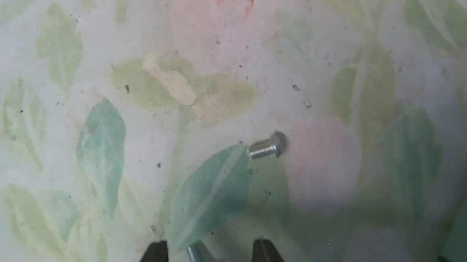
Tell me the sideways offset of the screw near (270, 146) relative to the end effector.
Right by 2.9cm
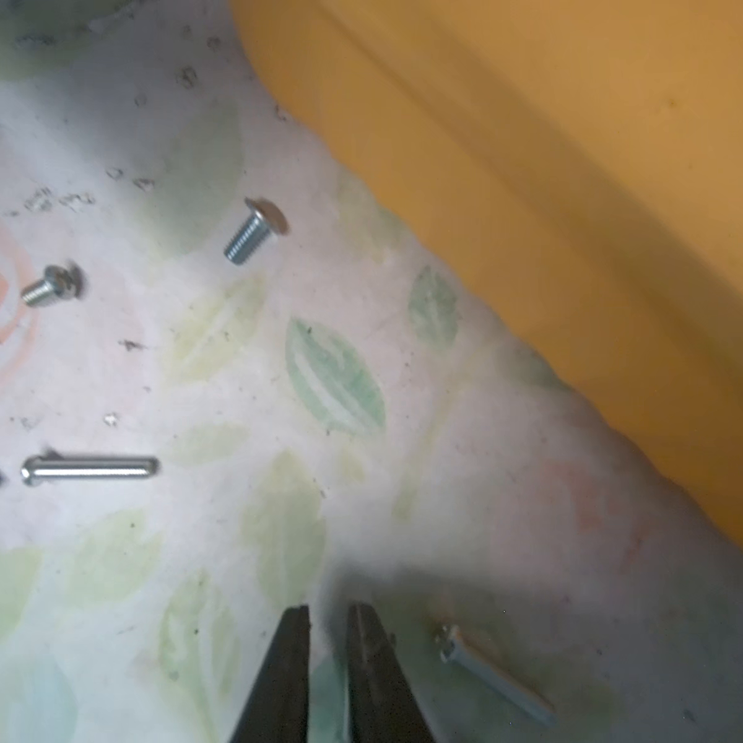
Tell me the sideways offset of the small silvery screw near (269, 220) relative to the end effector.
Left by 1.5cm
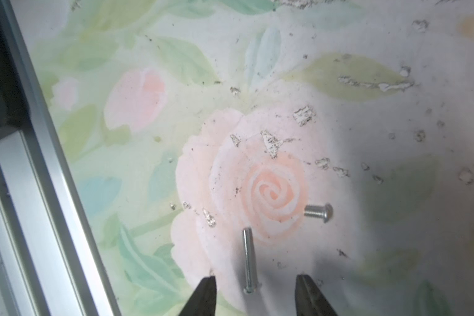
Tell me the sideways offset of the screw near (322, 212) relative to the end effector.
Right by 4.0cm
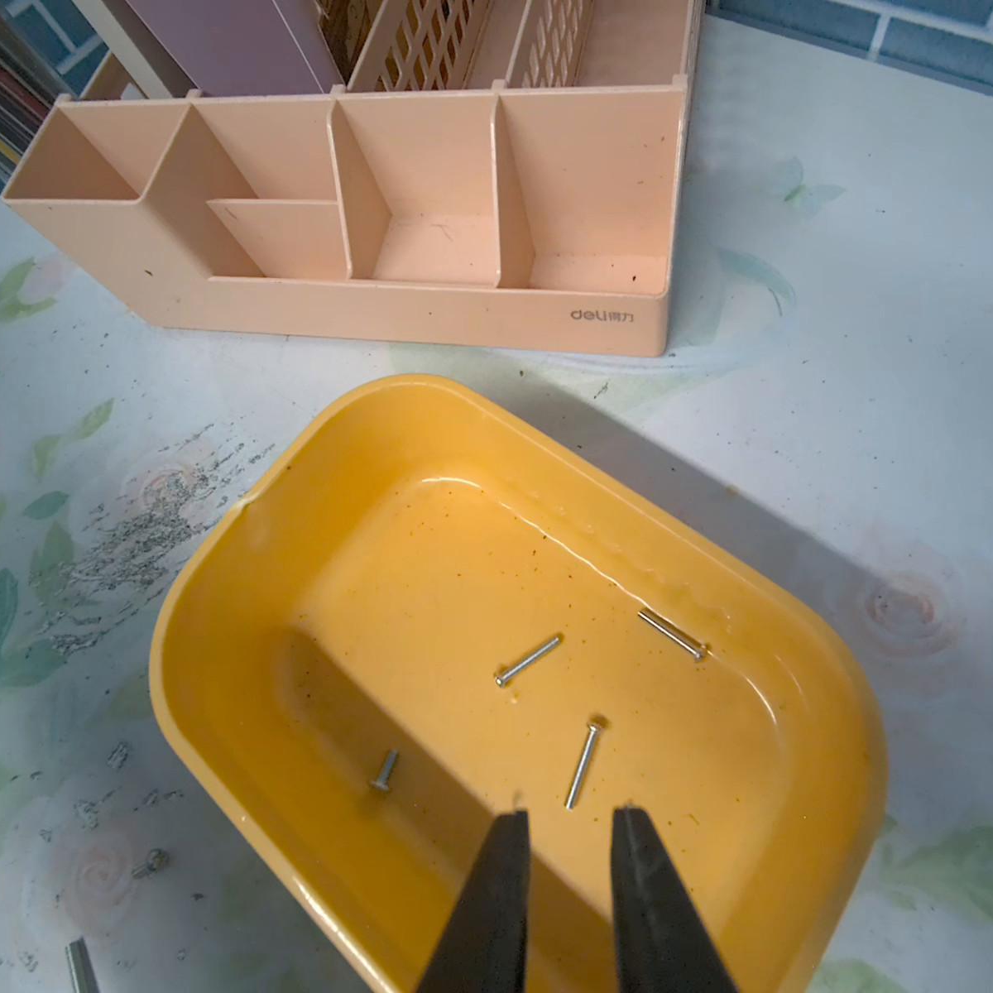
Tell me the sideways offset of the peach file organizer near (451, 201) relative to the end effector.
Left by 6.1cm
